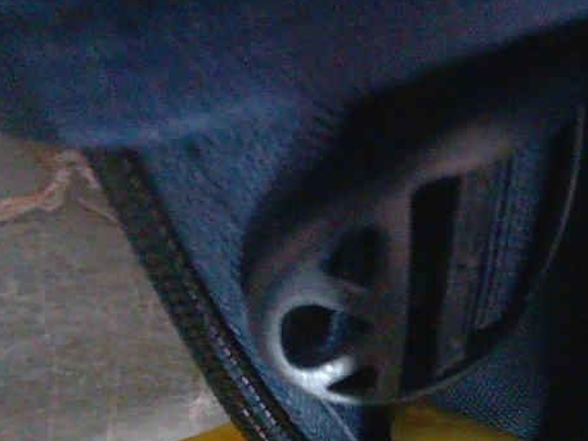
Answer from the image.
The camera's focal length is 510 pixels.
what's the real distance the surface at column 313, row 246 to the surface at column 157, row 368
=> 4.9 cm or so.
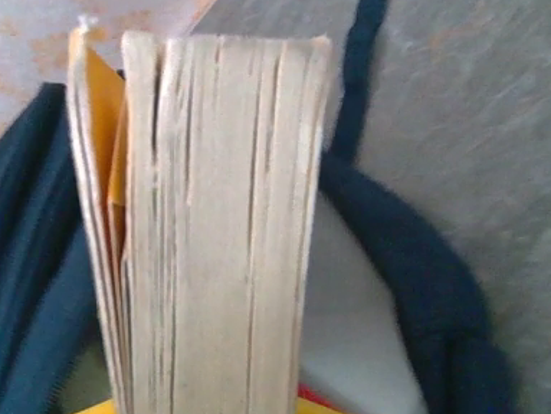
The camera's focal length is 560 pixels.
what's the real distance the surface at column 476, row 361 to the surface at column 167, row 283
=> 26.7 cm or so.
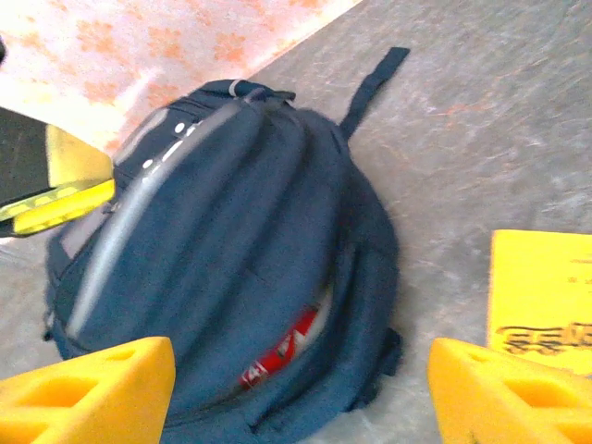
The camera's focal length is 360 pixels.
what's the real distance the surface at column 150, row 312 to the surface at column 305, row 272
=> 10.9 cm or so.
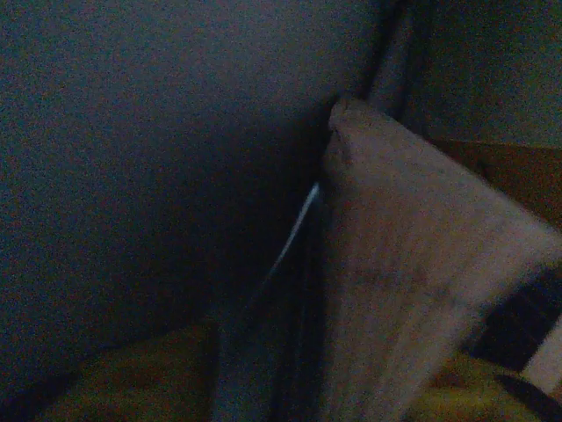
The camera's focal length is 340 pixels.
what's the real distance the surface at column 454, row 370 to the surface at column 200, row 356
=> 5.1 cm or so.
